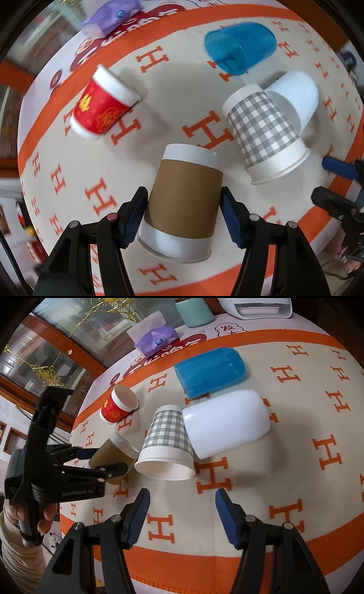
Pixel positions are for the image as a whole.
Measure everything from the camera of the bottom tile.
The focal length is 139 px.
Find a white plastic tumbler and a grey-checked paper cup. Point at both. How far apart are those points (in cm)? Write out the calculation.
White plastic tumbler: pixel (227, 422), depth ≈ 13.4 cm
Grey-checked paper cup: pixel (167, 446), depth ≈ 14.1 cm
Difference across the image ≈ 6.6 cm
Depth difference = 14.1 − 13.4 = 0.7 cm
Straight-line distance = √(difference across the image² + depth difference²) = √(6.6² + 0.7²) = 6.6 cm
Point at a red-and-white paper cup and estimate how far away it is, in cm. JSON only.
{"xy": [118, 407], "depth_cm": 25.2}
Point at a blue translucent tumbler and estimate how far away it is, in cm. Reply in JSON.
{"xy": [210, 372], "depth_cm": 17.2}
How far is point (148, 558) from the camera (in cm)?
17.3
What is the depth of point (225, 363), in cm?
16.2
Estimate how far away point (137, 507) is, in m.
0.092
